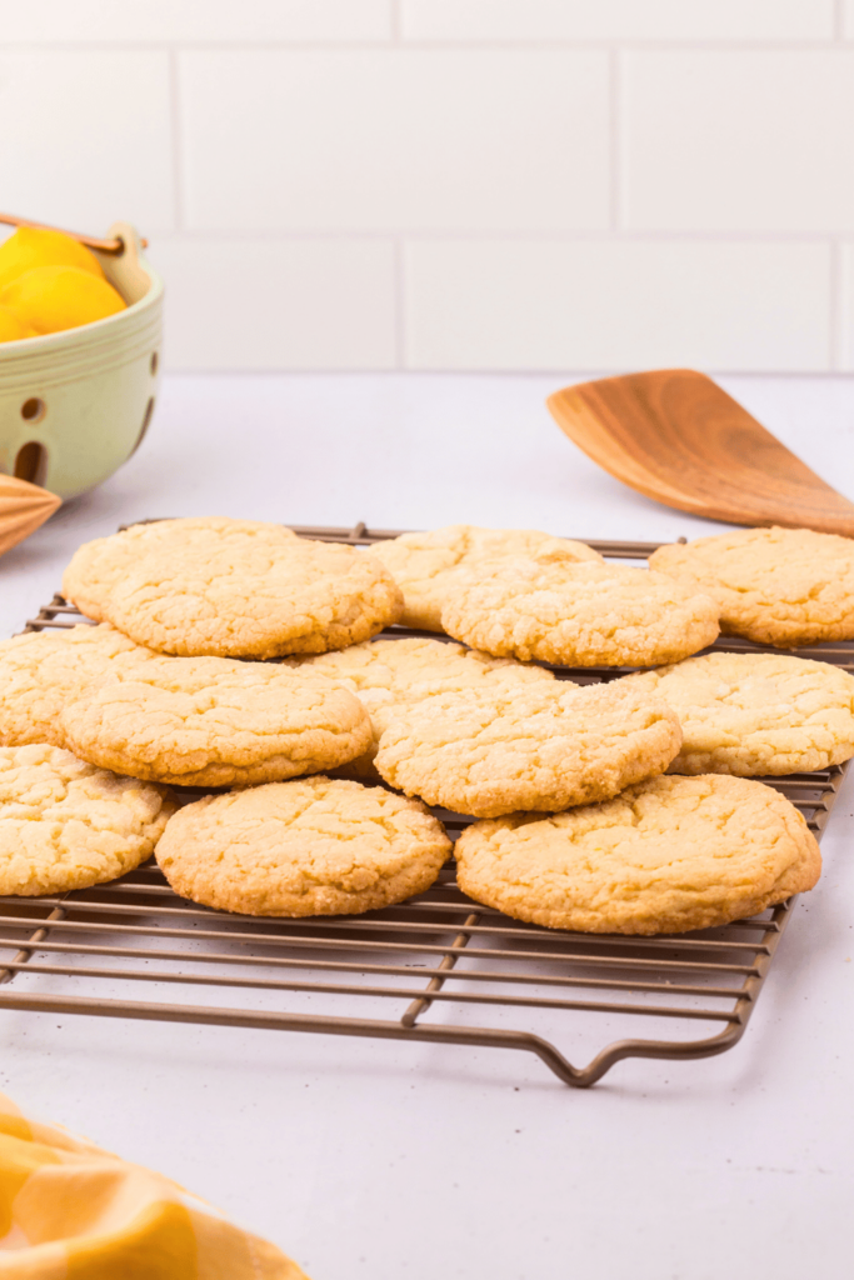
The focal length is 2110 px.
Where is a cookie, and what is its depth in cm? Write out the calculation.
Position in the image: (645, 858)
Edges: (459, 875), (817, 845)
Apparent span = sqrt((817 - 459)^2 + (875 - 845)^2) = 359 px
Real span ≈ 8.3 cm
Distance = focal length * real span / apparent span = 2110 * 8.3 / 359 = 48.8 cm
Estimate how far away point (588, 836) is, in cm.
49.3
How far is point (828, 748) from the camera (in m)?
0.530
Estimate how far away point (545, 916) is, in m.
0.478
